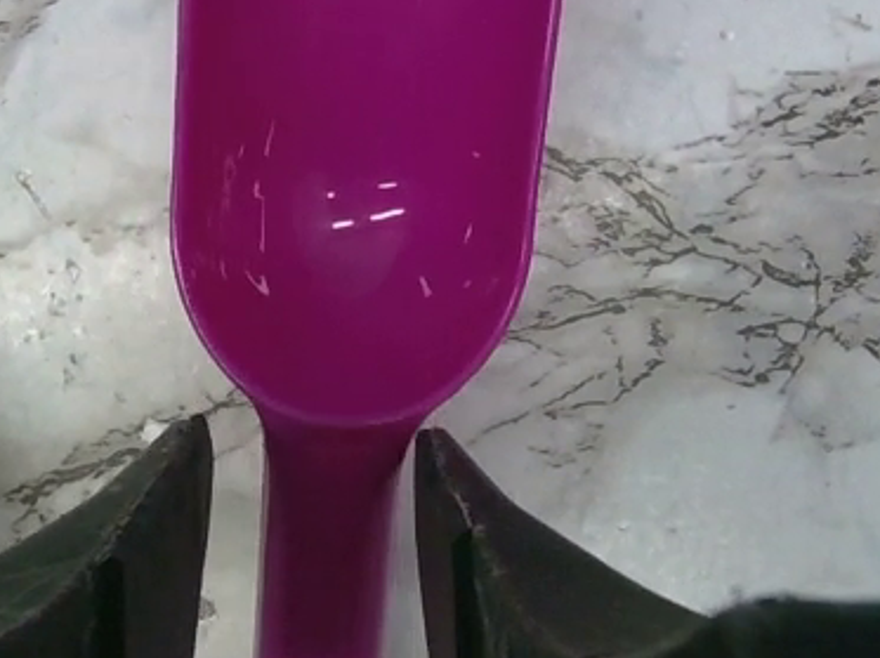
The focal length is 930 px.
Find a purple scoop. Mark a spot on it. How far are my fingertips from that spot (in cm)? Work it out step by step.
Where the fingertips would meet: pixel (310, 453), depth ≈ 14.9 cm
Purple scoop: pixel (376, 114), depth ≈ 14.0 cm
Forward = object depth - fingertip depth = 14.0 - 14.9 = -0.9 cm
Right of the fingertips ≈ 1.0 cm
Down from the fingertips ≈ -5.2 cm
Total distance = √(forward² + right² + down²) = √((-0.9)² + 1.0² + (-5.2)²) = 5.4 cm
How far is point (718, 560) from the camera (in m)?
0.187
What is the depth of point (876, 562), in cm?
18.5
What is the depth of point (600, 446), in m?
0.187
